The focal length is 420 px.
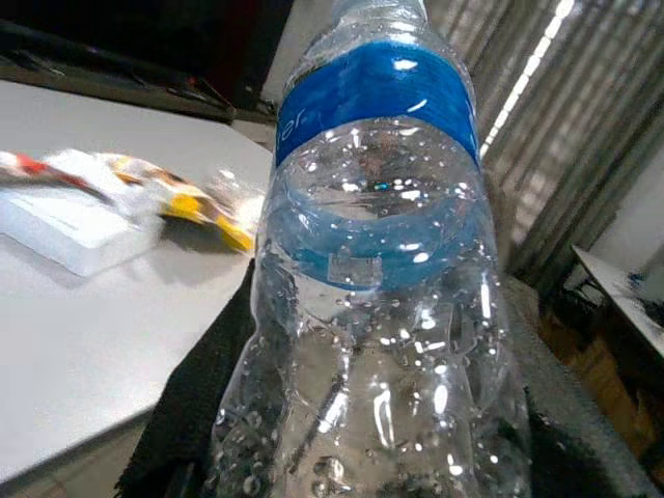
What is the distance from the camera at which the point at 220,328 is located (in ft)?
0.238

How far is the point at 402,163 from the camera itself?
0.076 meters

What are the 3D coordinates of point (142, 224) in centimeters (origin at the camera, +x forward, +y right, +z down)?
(42.5, -19.4, -1.9)

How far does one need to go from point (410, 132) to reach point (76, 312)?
1.089ft

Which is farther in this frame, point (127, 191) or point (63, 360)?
point (127, 191)

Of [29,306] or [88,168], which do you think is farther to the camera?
[88,168]

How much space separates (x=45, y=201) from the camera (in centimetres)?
38.0

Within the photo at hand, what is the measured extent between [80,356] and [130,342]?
0.119 ft

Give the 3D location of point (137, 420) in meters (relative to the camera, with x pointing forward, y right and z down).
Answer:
(0.269, -0.127, 0.115)

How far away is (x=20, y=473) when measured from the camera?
0.214 meters

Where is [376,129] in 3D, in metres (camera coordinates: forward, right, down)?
(0.080, 0.008, -0.022)

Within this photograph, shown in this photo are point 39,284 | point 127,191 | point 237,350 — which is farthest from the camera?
point 127,191

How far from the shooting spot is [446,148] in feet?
0.256

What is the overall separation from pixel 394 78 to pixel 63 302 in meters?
0.340

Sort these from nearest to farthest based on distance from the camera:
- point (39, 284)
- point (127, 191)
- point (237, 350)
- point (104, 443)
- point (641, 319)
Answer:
1. point (237, 350)
2. point (104, 443)
3. point (39, 284)
4. point (127, 191)
5. point (641, 319)

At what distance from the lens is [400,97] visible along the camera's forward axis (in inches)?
3.18

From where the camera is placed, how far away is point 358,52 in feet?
0.291

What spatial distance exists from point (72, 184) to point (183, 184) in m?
0.107

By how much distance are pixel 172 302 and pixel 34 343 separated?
0.378ft

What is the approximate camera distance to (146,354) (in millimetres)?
314

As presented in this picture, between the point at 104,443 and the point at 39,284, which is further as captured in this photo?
the point at 39,284

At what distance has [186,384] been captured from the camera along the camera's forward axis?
0.213 feet

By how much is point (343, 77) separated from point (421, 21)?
3.8cm
